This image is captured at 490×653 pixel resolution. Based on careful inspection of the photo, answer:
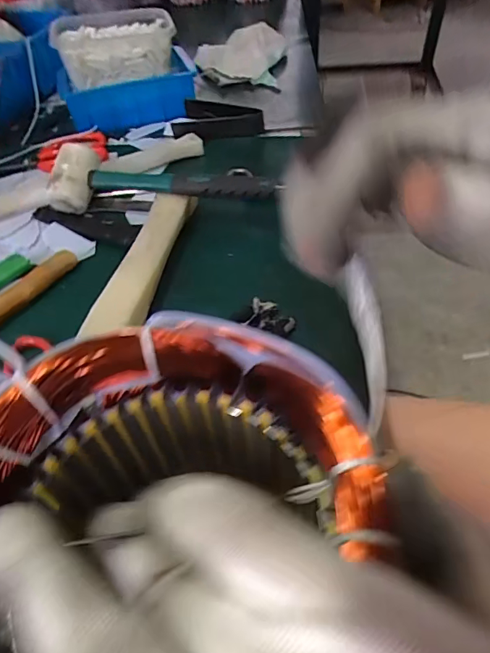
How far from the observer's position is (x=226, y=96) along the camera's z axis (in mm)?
696

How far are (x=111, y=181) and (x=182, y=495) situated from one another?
1.450ft

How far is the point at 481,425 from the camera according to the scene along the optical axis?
0.50 meters

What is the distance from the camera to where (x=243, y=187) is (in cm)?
45.5

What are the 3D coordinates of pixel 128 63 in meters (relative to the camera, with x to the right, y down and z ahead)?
(-0.152, -0.343, 0.574)

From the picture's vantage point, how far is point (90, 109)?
2.020 feet

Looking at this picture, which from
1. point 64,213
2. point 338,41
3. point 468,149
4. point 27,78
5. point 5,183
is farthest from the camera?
point 338,41

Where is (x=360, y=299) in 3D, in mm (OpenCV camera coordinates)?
(39, -9, 148)

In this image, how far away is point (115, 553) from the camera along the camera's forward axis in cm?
11.9

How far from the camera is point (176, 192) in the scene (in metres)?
0.47

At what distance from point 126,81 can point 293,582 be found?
644mm

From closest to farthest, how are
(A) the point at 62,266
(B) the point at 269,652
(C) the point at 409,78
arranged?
(B) the point at 269,652, (A) the point at 62,266, (C) the point at 409,78

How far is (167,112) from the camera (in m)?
0.63

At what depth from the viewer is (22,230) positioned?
49.2cm

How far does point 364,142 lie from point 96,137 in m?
0.57

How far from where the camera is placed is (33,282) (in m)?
0.42

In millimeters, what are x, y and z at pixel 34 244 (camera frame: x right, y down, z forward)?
(-231, -90, 482)

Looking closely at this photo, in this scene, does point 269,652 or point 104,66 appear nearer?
point 269,652

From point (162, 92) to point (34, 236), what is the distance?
0.27 m

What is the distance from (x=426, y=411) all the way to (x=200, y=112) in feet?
1.63

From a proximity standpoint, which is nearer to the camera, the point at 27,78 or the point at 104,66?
the point at 104,66

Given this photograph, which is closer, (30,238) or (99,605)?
(99,605)

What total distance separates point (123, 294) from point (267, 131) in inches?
14.04
